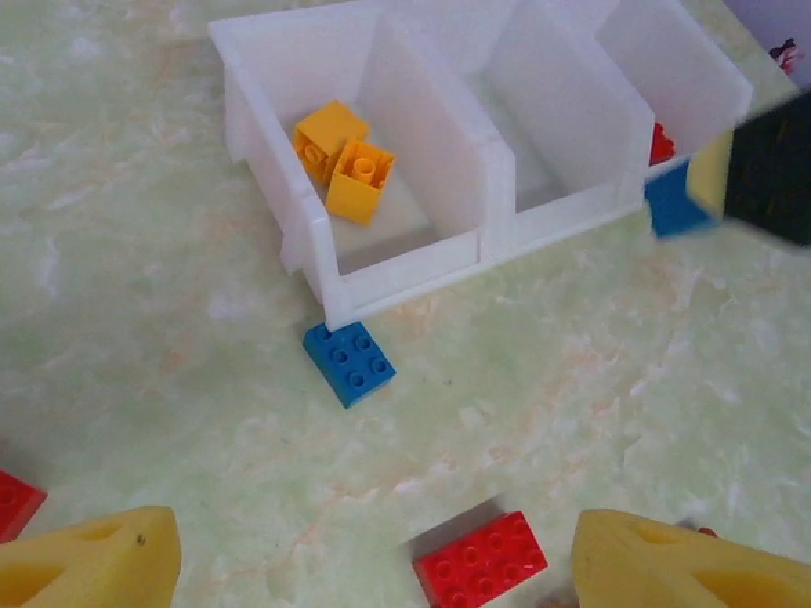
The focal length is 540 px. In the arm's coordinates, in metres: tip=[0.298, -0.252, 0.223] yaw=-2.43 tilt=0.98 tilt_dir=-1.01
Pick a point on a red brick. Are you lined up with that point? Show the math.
Red brick: pixel (482, 564)
Going straight down, the gripper lands at: (282, 561)
Gap right in the picture: about 0.101 m
Gap up in the picture: about 0.001 m
Picture right, in the arm's axes = (cos(yaw), sin(yaw)) = (cos(-2.43), sin(-2.43)) = (-0.757, -0.653)
Picture up, in the arm's axes = (-sin(yaw), cos(yaw)) = (0.653, -0.757)
Move = gap right * picture right + gap up * picture up = 0.101 * (-0.757, -0.653) + 0.001 * (0.653, -0.757) = (-0.076, -0.067) m
New position = tip + move = (0.298, -0.252) + (-0.076, -0.067) = (0.222, -0.319) m
Length of the move = sqrt((-0.076)^2 + (-0.067)^2) = 0.101 m
Lined up (within 0.02 m)? 0.101 >= 0.02, so no
